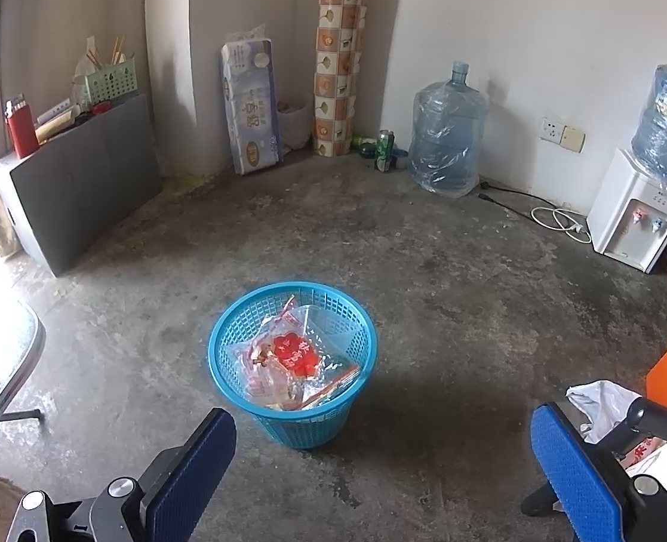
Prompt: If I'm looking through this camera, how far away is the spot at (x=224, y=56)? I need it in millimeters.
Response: 1111 mm.

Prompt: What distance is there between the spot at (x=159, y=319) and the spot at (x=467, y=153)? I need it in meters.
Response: 1.122 m.

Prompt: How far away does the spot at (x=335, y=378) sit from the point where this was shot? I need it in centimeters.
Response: 49.6 cm.

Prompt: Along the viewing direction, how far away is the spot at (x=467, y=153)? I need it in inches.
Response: 48.0 in.

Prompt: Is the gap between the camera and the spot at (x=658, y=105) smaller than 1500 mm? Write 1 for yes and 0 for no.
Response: 1

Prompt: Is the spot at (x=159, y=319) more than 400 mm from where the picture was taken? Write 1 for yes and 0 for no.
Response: 1

